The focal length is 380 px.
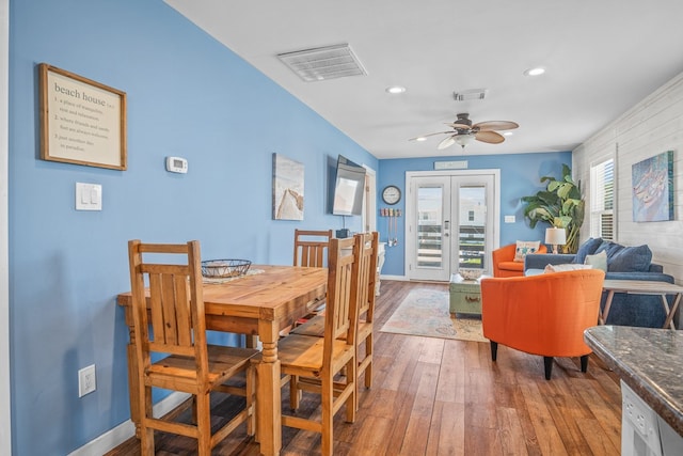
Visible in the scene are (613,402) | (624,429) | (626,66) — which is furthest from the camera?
(626,66)

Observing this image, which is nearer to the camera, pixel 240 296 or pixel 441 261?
pixel 240 296

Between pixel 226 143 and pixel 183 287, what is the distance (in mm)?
1453

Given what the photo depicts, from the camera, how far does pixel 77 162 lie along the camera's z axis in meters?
1.66

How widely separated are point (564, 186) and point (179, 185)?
18.4 feet

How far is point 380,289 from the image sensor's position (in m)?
6.19

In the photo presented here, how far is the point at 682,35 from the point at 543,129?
2470mm

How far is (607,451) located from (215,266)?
2221mm

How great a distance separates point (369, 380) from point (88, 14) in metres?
2.53

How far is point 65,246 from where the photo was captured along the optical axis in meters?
1.64

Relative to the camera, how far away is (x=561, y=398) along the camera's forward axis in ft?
7.89

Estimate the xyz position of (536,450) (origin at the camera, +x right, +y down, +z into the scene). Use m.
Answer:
(0.95, 1.09, 1.86)

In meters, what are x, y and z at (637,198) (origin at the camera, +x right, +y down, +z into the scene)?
(3.02, -0.30, 3.87)

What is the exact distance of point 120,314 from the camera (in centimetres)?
191

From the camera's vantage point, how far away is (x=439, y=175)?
7039mm

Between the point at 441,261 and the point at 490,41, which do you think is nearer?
the point at 490,41

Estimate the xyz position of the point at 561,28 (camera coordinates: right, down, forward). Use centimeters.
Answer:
(139, -126, 239)

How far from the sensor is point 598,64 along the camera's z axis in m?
2.94

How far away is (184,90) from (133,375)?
162 centimetres

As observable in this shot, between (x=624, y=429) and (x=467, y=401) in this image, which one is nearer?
(x=624, y=429)

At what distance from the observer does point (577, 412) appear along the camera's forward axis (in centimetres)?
222

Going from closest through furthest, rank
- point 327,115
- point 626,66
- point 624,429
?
1. point 624,429
2. point 626,66
3. point 327,115

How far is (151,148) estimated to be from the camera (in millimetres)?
2066
